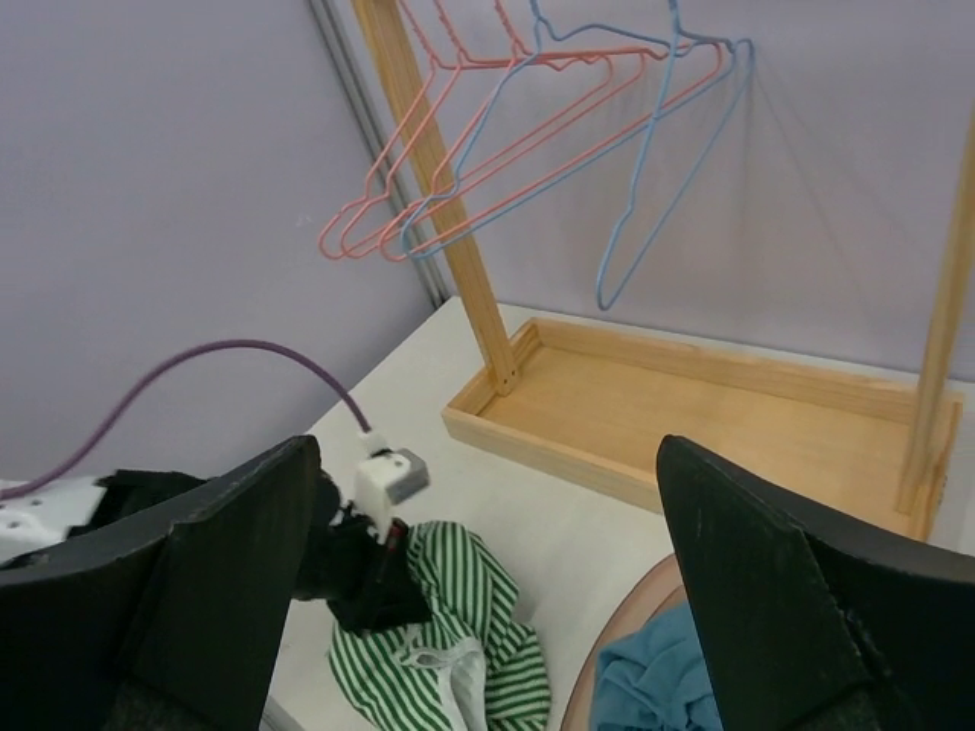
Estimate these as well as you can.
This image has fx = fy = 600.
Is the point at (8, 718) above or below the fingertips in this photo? In the photo, the point at (8, 718) is below the fingertips.
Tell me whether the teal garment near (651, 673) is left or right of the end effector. Right, as far as I can tell.
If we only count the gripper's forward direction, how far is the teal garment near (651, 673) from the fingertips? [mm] That'd be 27 mm.
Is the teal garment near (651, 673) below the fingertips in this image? Yes.
